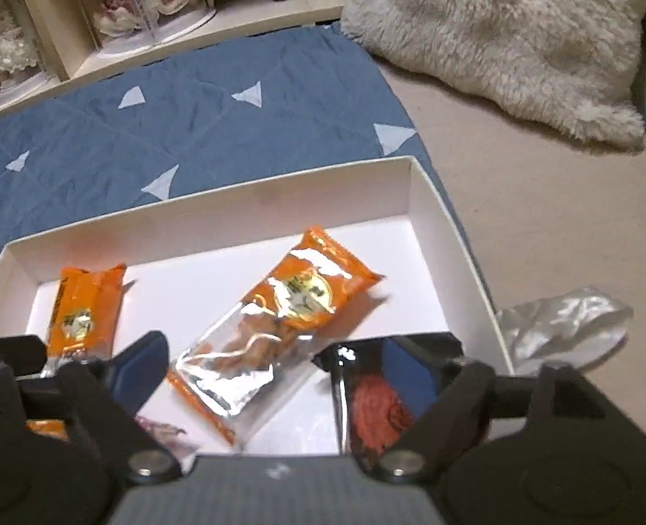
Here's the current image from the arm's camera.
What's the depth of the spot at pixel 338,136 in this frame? Maybe 34.8cm.
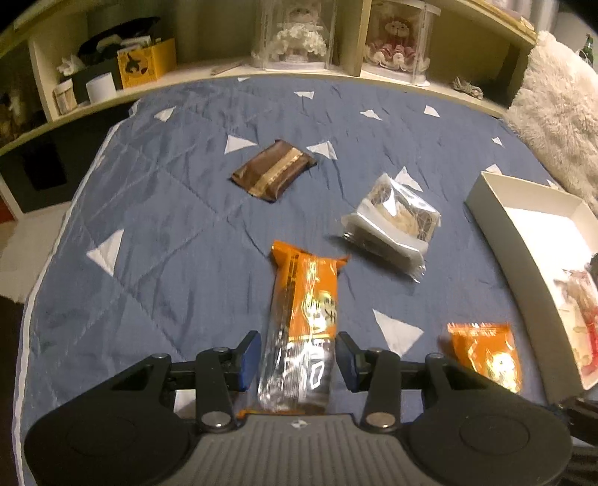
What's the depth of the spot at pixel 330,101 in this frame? Maybe 38.0cm.
